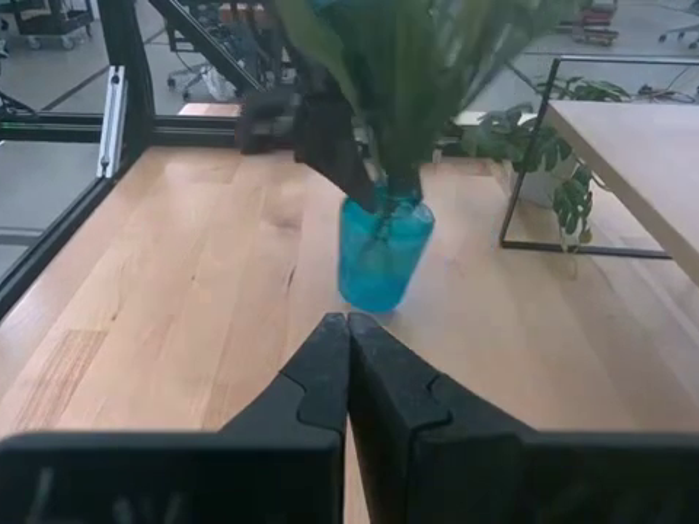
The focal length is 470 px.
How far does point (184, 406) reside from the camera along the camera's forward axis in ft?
0.994

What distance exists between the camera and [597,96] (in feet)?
1.639

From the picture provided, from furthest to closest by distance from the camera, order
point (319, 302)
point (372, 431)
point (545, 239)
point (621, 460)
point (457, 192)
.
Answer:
1. point (457, 192)
2. point (545, 239)
3. point (319, 302)
4. point (372, 431)
5. point (621, 460)

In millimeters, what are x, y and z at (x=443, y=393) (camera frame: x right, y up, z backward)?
(13, -19, -70)

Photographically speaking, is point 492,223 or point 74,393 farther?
point 492,223

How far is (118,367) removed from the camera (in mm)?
324

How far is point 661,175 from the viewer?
0.958 ft

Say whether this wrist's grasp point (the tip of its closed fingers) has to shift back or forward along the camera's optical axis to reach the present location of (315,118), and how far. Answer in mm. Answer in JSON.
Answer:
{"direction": "forward", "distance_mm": 223}

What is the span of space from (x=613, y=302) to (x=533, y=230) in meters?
0.109

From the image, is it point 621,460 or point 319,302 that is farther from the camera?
point 319,302

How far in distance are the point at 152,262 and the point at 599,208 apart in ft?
1.572

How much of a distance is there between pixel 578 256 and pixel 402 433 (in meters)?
0.466

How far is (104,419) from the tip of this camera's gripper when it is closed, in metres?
0.253

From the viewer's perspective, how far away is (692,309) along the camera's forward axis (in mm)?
428

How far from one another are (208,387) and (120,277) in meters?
0.159

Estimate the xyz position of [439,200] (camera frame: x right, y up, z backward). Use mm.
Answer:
(101, 71, -555)

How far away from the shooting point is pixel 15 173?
2.182 meters

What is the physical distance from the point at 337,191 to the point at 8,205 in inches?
80.44

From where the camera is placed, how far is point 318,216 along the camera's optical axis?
1.674ft

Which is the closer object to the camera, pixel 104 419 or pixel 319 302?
pixel 104 419

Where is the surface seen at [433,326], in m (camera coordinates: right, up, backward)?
(0.066, -0.052, -0.386)

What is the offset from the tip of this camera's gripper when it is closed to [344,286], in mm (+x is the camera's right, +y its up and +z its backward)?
(-5, -2, -273)

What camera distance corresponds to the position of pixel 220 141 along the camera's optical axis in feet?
2.099

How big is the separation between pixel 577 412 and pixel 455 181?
33.3cm

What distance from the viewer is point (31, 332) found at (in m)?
0.345

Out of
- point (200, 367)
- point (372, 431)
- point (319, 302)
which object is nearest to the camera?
point (372, 431)

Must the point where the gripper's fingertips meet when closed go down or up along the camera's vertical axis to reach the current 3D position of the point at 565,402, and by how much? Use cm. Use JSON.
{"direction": "down", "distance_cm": 7.8}
